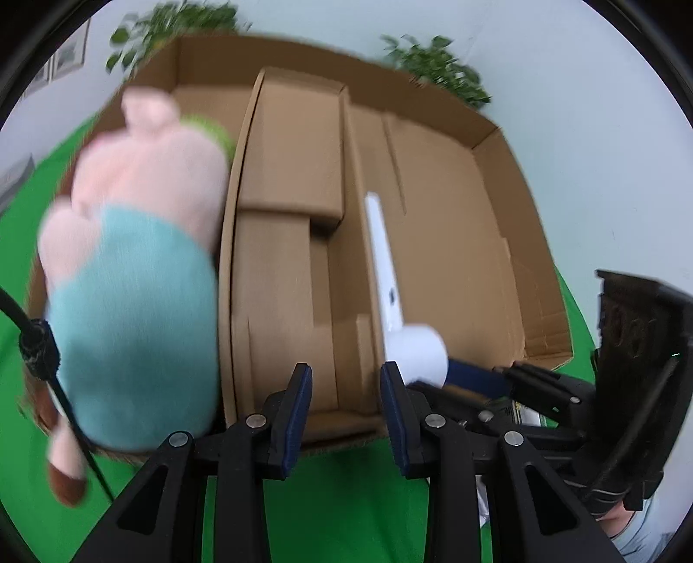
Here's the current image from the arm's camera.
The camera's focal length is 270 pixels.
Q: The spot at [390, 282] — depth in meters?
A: 0.168
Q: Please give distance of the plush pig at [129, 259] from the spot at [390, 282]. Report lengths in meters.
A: 0.143
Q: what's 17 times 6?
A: 102
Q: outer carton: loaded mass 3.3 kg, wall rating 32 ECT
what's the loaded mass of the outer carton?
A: 3.3 kg
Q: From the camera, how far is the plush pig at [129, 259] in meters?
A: 0.066
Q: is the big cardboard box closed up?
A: No, it's open.
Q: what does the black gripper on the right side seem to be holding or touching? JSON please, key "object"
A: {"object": "white rounded piece"}
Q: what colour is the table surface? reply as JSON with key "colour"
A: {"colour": "green"}
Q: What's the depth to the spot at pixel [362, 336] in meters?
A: 0.130
